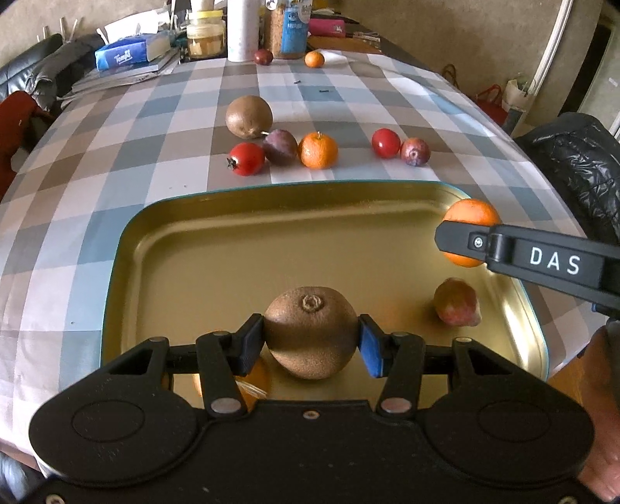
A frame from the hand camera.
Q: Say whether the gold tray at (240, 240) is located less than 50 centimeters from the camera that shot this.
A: yes
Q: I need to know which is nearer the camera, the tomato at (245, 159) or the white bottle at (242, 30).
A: the tomato
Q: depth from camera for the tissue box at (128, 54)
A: approximately 41.9 centimeters
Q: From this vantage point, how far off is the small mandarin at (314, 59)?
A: approximately 46.6 centimeters
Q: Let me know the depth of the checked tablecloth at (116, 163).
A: approximately 27.6 centimeters
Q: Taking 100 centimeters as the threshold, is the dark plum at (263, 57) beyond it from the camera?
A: no
